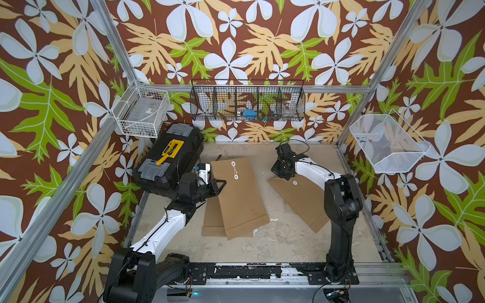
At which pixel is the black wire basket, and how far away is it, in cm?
(225, 106), 101.0 cm
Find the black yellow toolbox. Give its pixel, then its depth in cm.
(156, 173), 85.7 cm
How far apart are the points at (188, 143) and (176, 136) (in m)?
0.08
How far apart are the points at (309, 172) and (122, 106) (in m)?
0.82
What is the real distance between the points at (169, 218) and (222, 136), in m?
0.76
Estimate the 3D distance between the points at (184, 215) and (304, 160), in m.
0.47
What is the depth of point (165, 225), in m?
0.53
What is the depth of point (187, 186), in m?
0.63
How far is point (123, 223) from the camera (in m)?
0.86
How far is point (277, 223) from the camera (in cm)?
89.8
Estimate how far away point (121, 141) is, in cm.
84.4
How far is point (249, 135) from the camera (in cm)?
123.1
